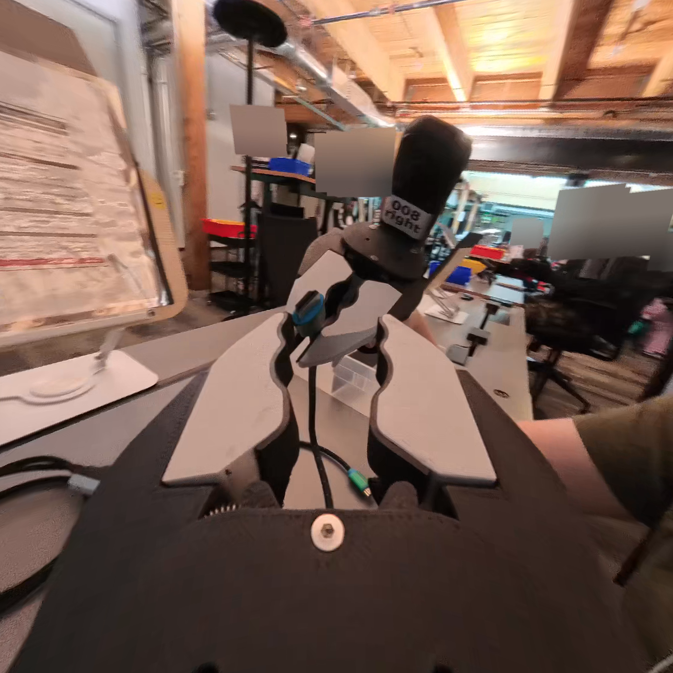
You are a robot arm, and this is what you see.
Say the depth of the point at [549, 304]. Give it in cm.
Approximately 180.4cm
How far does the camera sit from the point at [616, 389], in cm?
Approximately 245.7cm
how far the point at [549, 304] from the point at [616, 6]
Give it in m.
Approximately 3.877m
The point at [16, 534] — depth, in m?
Approximately 0.264m
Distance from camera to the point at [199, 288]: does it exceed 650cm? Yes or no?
No
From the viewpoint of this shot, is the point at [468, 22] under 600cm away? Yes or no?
Yes
